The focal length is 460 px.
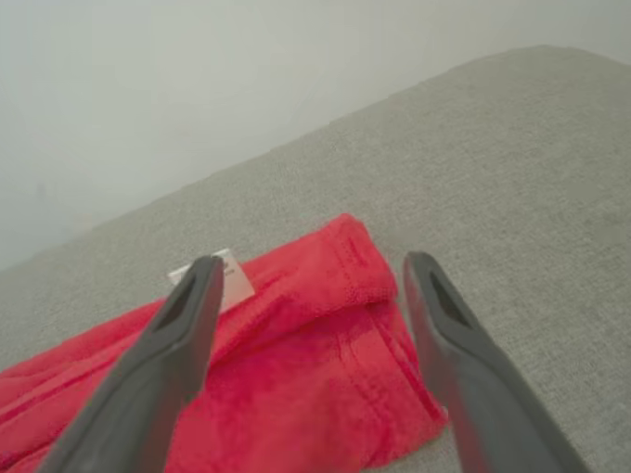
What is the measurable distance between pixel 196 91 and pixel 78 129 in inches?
5.26

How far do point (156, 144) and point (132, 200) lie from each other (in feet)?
0.284

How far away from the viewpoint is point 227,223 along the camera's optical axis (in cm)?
30.2

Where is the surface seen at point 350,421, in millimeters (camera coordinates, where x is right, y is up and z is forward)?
(13, -67, 168)

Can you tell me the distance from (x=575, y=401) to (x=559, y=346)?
22 millimetres

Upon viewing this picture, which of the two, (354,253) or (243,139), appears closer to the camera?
(354,253)

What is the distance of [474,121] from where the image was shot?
30.3 cm

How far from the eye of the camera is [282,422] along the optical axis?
0.175 metres

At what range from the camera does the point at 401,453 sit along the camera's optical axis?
0.161 m

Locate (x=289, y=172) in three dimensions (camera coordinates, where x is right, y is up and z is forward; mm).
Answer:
(-19, 45, 324)

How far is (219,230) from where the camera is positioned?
0.984 feet

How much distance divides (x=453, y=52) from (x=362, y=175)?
0.262m

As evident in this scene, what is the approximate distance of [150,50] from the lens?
17.08 inches

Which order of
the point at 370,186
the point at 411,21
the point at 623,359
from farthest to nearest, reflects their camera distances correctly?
the point at 411,21 → the point at 370,186 → the point at 623,359

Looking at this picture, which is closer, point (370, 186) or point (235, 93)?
point (370, 186)

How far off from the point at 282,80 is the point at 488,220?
1.020 feet

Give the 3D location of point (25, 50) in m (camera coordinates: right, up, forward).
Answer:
(-0.271, 0.174, 0.420)

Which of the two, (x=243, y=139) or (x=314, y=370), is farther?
(x=243, y=139)

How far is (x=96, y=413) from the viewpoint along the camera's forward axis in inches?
2.73

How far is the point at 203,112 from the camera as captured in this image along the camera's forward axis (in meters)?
0.486

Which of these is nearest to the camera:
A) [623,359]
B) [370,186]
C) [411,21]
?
[623,359]

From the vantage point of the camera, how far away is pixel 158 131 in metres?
0.494

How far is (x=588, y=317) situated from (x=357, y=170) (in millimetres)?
165
